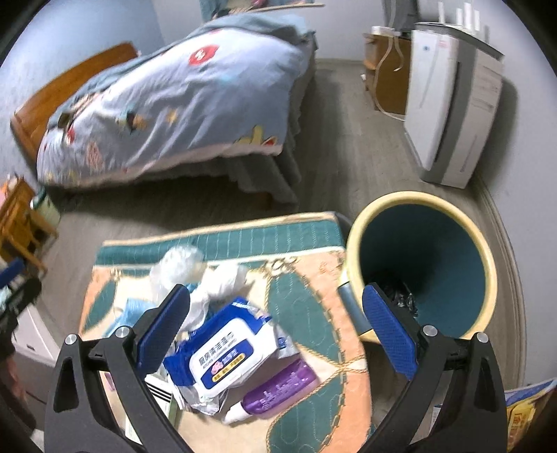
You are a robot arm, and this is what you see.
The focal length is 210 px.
how much further back is the yellow-rimmed teal bin at (421,265) compared to the spot at pixel (234,321)
155mm, approximately.
From the yellow-rimmed teal bin at (421,265), how far is the spot at pixel (254,348)?
My estimate is 387mm.
Estimate depth: the purple tube at (279,390).
The depth is 177mm.
What is the distance between the camera and the spot at pixel (254,348)?
Looks like 195mm.
How far is the spot at pixel (269,234) from where the picture was taken?
That's 331mm.
I want to know how far the spot at pixel (202,239) is from the purple tube at (279,390).
Around 259mm, point to point.
Which one is more distant from the lens: the spot at pixel (260,275) or the spot at pixel (313,394)?
Probably the spot at pixel (260,275).
Kindly provide the distance between the spot at pixel (269,234) and the spot at pixel (190,287).
My estimate is 142mm.
